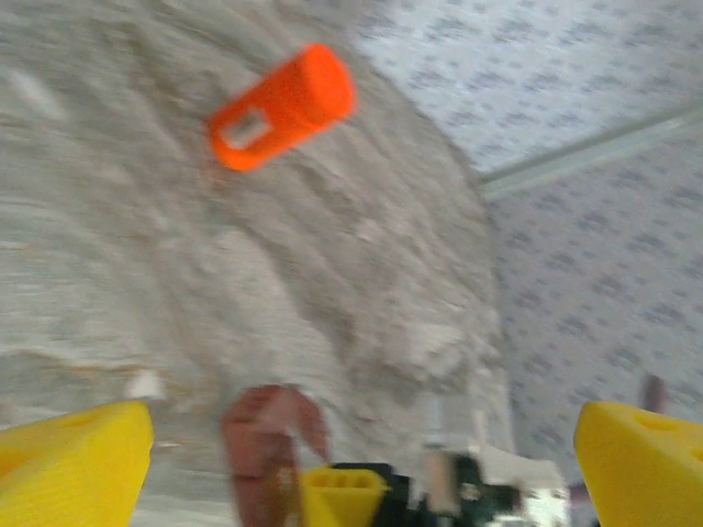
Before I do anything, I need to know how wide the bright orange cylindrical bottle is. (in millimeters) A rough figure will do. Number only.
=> 47
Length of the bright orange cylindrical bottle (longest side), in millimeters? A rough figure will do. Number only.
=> 116
